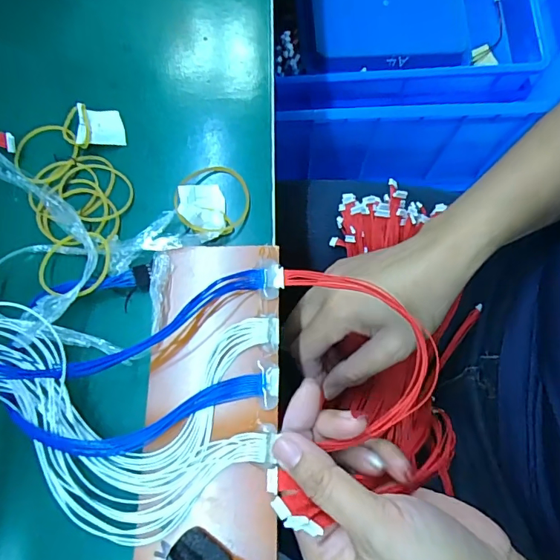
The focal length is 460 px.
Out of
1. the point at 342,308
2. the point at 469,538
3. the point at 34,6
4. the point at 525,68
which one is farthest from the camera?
the point at 525,68

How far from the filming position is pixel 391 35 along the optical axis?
91.0 cm

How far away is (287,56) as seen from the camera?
725 mm

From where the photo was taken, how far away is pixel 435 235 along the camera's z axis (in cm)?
31.5

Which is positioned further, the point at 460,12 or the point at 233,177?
the point at 460,12

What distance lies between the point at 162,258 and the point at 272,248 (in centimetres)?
6.6

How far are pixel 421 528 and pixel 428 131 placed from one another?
626 millimetres

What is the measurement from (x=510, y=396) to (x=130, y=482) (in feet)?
0.873

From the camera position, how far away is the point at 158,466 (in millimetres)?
242

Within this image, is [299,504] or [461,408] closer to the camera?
[299,504]

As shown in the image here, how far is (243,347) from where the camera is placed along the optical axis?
0.843ft

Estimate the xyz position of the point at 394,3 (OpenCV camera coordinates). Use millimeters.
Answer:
(214, -515, 849)

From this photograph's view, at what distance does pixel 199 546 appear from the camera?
227 mm

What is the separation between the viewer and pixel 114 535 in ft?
0.768

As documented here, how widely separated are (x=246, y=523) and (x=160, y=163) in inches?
8.87

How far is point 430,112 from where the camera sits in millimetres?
641

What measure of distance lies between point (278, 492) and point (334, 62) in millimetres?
655

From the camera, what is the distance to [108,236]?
0.947 ft

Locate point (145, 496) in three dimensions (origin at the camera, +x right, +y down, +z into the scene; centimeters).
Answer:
(-7.1, 11.3, 23.9)

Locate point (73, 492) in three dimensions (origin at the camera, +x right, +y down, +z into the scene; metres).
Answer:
(-0.110, 0.113, 0.242)

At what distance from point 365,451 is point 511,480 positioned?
138 millimetres

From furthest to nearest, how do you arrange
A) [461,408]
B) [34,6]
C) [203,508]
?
[34,6] > [461,408] > [203,508]

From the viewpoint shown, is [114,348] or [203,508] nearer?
[203,508]
